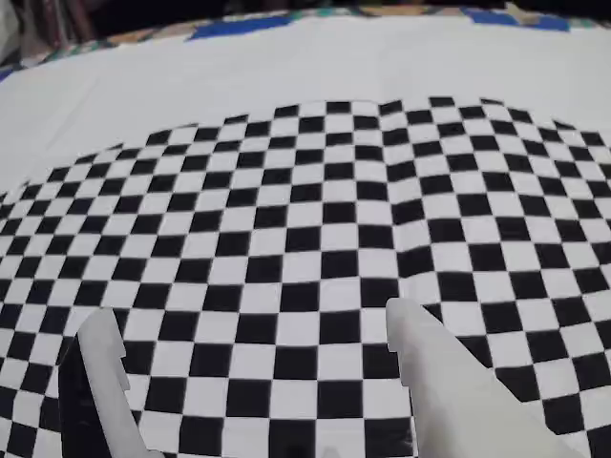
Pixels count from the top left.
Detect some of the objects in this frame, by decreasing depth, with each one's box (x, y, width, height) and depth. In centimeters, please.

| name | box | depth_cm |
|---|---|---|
| blue tape | [189, 16, 102, 24] | 54.9 |
| blue tape | [461, 9, 109, 22] | 54.4 |
| black white checkered sheet | [0, 97, 611, 361] | 27.8 |

